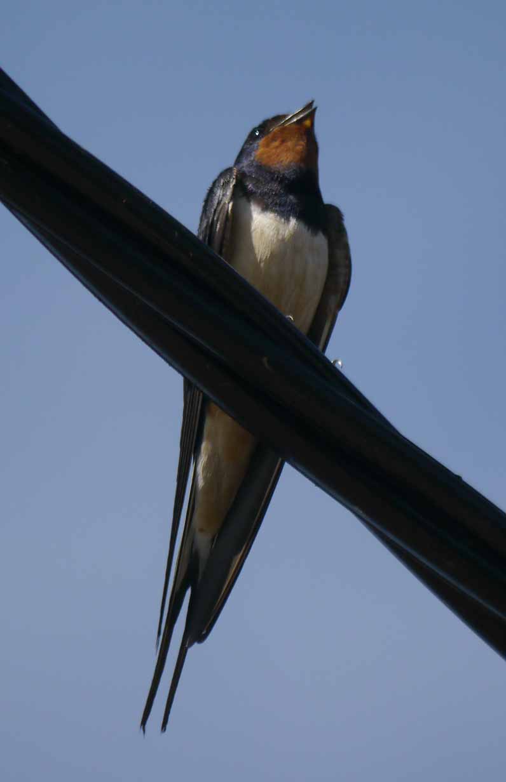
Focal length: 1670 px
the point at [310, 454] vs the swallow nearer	point at [310, 454]
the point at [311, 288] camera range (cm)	45
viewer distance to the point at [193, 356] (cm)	26
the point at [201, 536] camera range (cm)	43
